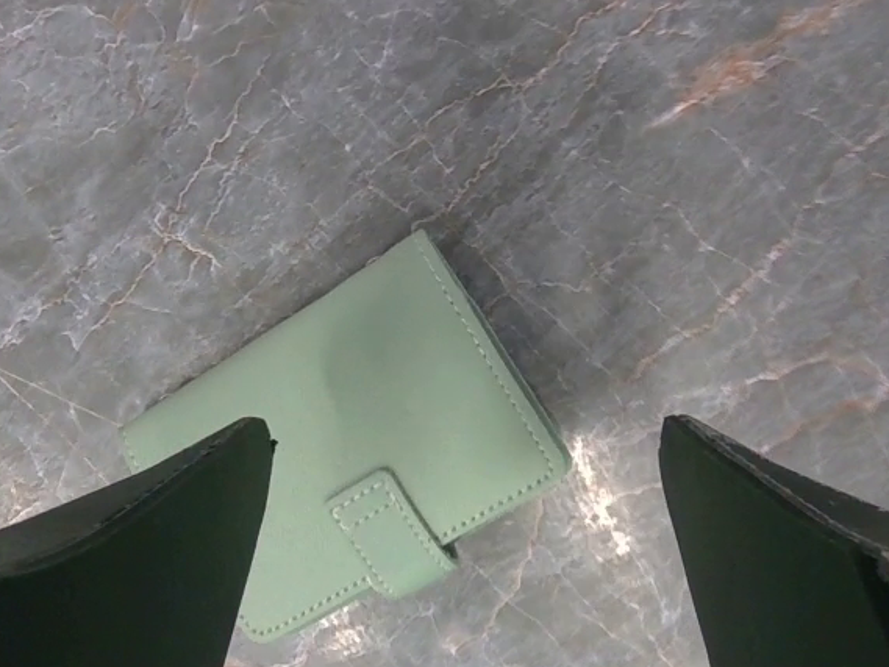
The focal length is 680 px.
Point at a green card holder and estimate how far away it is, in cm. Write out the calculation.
Location: (421, 447)
Edge pixels: (267, 332), (432, 581)
Apparent span = √((432 - 267)² + (581 - 332)²) = 299 px
Physical span ≈ 8.2 cm
Depth = focal length · physical span / apparent span = 680 · 8.2 / 299 = 18.6 cm
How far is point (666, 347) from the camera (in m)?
0.195
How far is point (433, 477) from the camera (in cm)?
18.2
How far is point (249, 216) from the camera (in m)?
0.187
